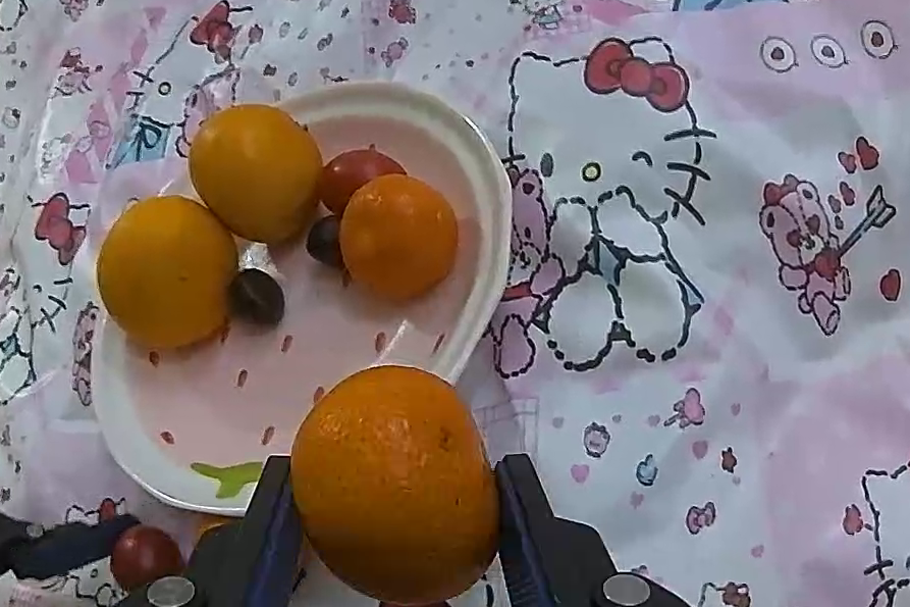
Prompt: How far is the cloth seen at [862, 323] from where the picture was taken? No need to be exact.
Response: 0.17 m

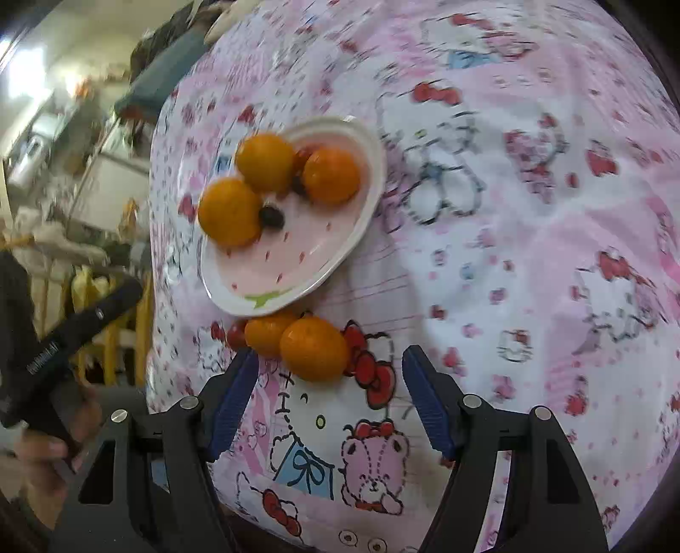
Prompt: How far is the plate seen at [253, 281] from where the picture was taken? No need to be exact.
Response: 0.22 m

